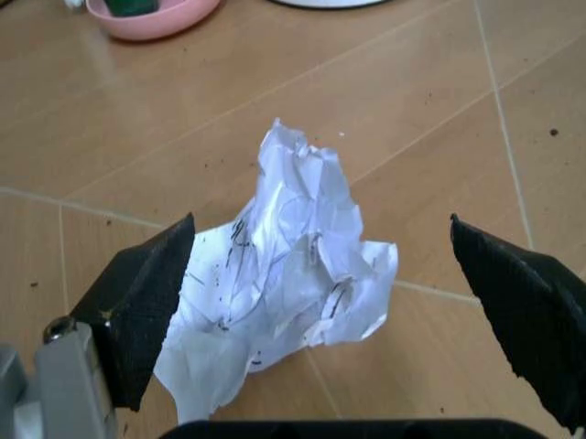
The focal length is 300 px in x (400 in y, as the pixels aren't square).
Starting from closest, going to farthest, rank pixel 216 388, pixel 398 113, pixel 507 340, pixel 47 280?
pixel 507 340, pixel 216 388, pixel 47 280, pixel 398 113

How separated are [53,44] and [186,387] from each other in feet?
1.660

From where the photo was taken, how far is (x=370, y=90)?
0.335 m

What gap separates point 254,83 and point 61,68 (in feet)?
0.952

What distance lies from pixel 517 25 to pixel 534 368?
1.453 ft

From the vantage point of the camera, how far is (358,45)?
0.385 meters

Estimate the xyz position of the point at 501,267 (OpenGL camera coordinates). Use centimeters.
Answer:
(6.5, -1.0, -9.0)

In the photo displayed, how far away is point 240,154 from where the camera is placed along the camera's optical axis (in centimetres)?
29.9

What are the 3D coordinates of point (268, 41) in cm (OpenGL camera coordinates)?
(-2.8, 18.9, -40.8)

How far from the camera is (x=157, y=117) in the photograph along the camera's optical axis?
13.44 inches

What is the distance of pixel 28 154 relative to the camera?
0.326 m

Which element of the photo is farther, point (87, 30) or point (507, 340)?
point (87, 30)

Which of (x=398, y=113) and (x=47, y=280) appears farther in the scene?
(x=398, y=113)

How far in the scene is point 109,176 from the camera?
29.8 cm

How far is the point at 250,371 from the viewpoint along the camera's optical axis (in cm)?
19.4

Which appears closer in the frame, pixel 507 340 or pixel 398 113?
pixel 507 340

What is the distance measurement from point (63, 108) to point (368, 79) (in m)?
0.377

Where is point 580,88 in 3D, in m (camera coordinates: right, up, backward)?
(0.312, 0.108, -0.311)

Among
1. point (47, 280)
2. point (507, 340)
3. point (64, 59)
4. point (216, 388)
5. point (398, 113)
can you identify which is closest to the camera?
point (507, 340)

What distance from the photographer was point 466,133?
28.9cm

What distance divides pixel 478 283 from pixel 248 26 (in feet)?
1.400

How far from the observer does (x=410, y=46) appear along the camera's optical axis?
375mm

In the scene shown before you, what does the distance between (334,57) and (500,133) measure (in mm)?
198
